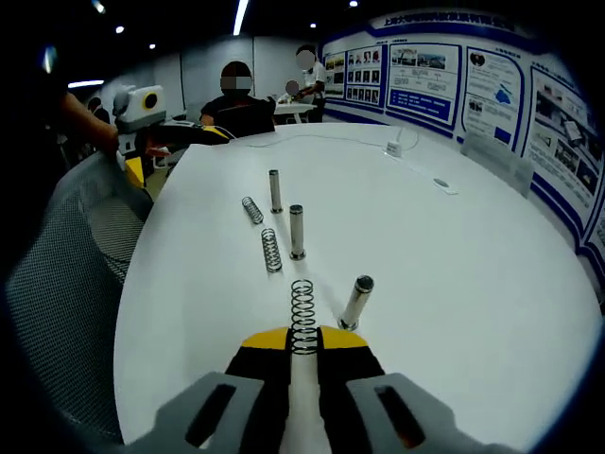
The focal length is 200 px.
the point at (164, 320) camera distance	13.8 centimetres
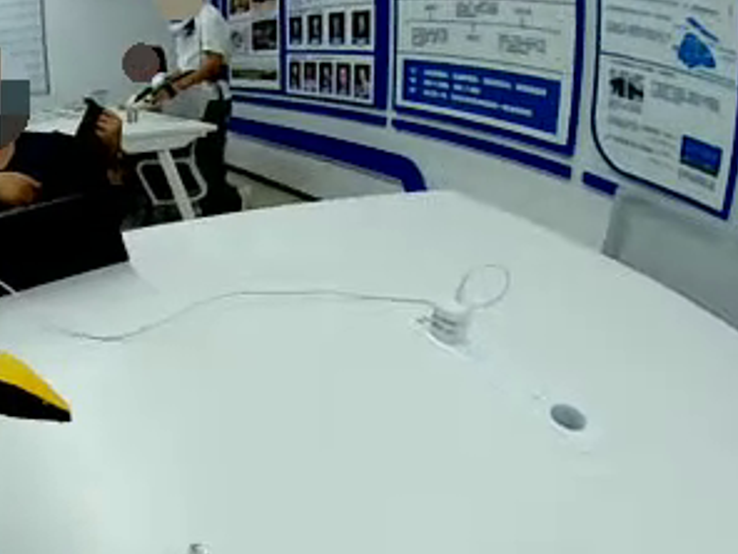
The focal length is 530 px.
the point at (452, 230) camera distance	98.9 centimetres
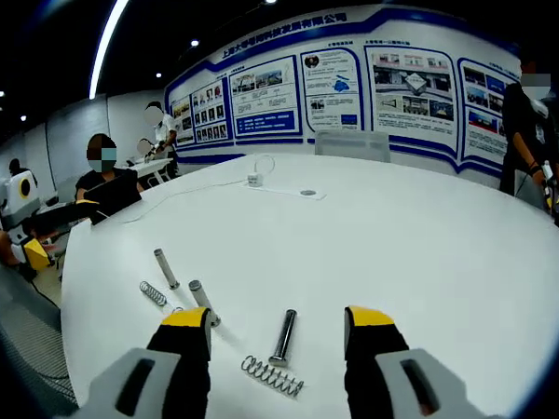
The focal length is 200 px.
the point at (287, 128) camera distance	236.5 centimetres
